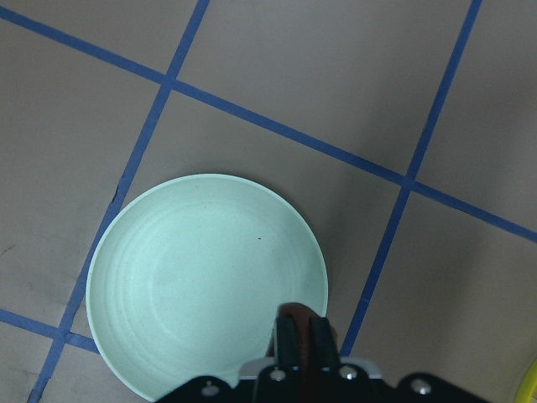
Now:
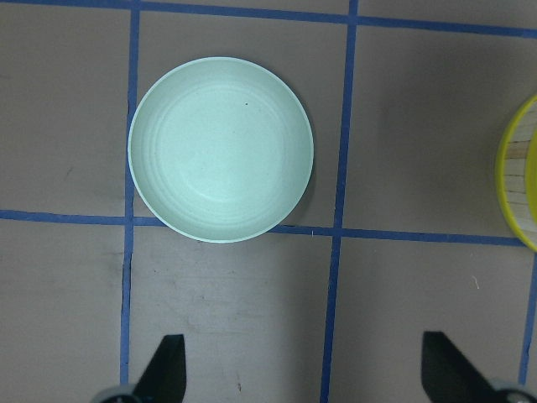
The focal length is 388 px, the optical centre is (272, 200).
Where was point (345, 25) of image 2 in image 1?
[398, 186]
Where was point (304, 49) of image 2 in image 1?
[345, 196]
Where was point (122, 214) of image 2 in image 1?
[56, 324]
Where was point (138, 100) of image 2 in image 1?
[130, 195]
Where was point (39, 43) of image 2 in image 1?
[34, 84]
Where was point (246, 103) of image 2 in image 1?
[259, 237]
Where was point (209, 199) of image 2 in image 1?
[174, 339]
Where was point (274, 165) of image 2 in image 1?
[268, 322]
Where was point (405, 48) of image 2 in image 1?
[456, 233]
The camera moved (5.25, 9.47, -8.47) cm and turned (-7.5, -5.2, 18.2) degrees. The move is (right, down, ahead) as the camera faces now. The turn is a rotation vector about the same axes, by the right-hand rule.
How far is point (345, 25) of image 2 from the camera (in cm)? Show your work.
In image 1: (398, 186)
Lens distortion: small
Without the rotation = (398, 186) rotated by (7.5, 5.2, -18.2) degrees = (421, 87)
Disparity in x = 421 − 345 = 76 px
Pixels from centre = 421 − 272 = 149 px
Depth = (focal length × move right − pixels from centre × move ahead) ÷ disparity = (388 × 5.25 − 149 × (-8.47)) ÷ 76 = (2037 − (-1262.03)) ÷ 76 = 3299.03 ÷ 76 = 43.4 cm
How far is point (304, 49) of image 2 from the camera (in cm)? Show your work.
In image 1: (345, 196)
Lens distortion: small
Without the rotation = (345, 196) rotated by (7.5, 5.2, -18.2) degrees = (370, 116)
Disparity in y = 116 − 49 = 67 px
Pixels from centre = 116 − 200 = -84 px
Depth = (focal length × move down − pixels from centre × move ahead) ÷ disparity = (388 × 9.47 − (-84) × (-8.47)) ÷ 67 = (3674.36 − 711.48) ÷ 67 = 2962.88 ÷ 67 = 44.2 cm
